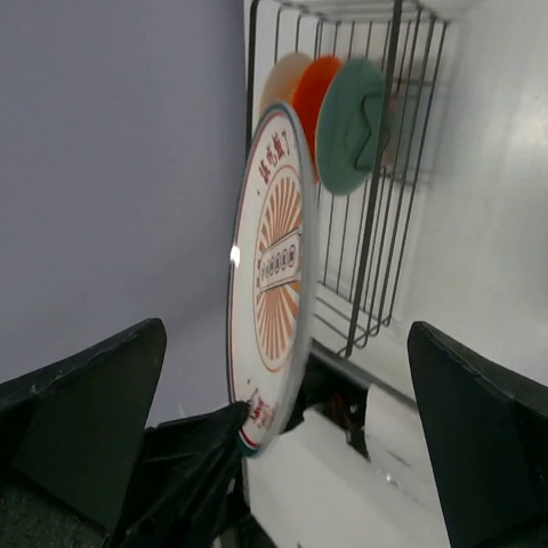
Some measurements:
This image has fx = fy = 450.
Laterally, the orange plate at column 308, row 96 lies away from the gripper tips by 1.0 centimetres right.
The orange plate has a depth from the camera of 48.5 centimetres.
